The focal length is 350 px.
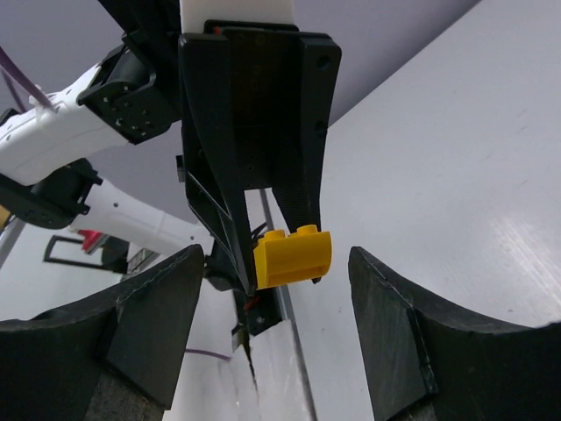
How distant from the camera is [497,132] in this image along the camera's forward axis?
48.4 centimetres

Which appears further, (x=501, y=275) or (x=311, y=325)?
(x=311, y=325)

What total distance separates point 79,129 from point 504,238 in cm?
47.6

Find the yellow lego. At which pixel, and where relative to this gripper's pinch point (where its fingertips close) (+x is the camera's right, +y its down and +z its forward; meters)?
(294, 257), offset (0.008, 0.003, 0.005)

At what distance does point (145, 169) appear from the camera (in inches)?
31.09

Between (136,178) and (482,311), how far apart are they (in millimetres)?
731

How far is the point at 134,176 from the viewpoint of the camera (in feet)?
2.608

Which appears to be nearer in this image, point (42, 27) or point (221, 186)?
point (221, 186)

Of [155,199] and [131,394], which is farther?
[155,199]

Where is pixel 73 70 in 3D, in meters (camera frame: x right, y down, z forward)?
(-0.381, -0.245, 0.604)

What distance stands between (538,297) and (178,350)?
1.290 feet

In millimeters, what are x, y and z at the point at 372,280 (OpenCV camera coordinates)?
(26, 22, 104)

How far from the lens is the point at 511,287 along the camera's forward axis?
38.3cm

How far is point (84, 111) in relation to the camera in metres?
0.290

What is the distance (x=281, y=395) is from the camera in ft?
1.694

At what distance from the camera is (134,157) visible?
2.505ft

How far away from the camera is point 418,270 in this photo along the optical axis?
18.40 inches

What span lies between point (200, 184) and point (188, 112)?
4.3cm
